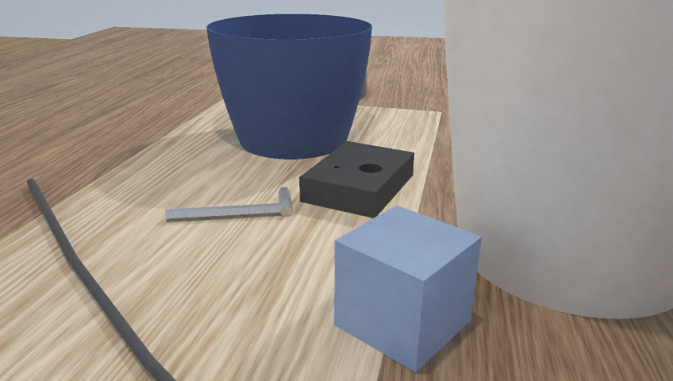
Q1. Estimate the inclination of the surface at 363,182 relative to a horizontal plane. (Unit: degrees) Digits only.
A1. 0

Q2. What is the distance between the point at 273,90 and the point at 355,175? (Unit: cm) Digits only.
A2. 9

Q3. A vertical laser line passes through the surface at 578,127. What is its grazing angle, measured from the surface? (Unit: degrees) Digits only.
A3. 8

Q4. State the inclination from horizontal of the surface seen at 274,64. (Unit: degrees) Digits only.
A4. 83

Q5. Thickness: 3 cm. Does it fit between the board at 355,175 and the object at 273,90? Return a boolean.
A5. False

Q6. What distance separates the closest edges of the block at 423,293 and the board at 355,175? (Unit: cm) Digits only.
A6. 7

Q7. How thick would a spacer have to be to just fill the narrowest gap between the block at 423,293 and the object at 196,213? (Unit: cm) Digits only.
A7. 9

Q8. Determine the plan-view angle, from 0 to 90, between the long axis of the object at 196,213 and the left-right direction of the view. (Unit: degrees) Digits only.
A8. 8

